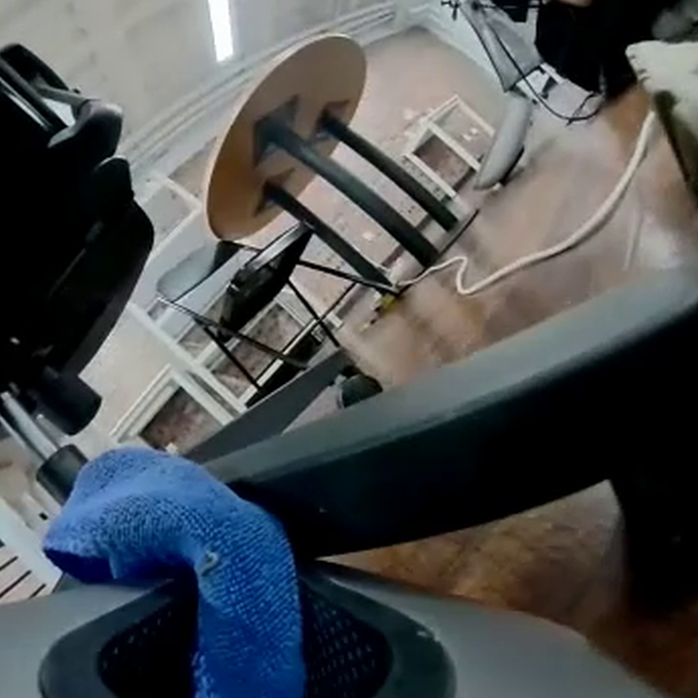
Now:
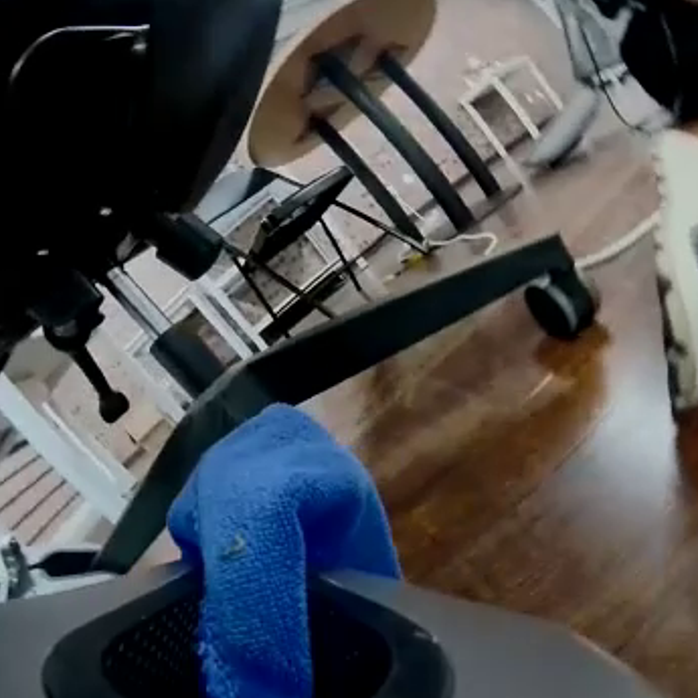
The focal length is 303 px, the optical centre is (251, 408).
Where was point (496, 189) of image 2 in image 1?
[454, 221]
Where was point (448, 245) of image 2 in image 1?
[418, 282]
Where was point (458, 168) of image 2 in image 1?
[417, 213]
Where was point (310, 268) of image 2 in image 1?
[287, 334]
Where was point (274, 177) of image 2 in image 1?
[238, 247]
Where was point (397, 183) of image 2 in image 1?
[360, 240]
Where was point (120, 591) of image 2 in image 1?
on the gripper
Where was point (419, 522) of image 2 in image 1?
hidden
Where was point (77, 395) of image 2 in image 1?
hidden
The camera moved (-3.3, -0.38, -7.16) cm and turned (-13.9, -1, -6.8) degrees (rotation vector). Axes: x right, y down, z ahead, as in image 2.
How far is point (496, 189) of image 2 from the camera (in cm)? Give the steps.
Same point in image 1: (454, 221)
Lens distortion: too large to triangulate
Estimated depth ≈ 86.2 cm
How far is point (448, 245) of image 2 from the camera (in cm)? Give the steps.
Same point in image 1: (418, 282)
Lens distortion: too large to triangulate
Estimated depth ≈ 78.4 cm
